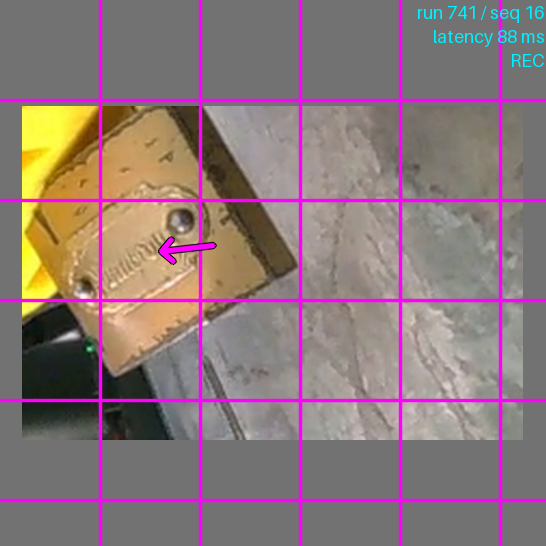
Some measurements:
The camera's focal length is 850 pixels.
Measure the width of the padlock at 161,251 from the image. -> 0.03 meters
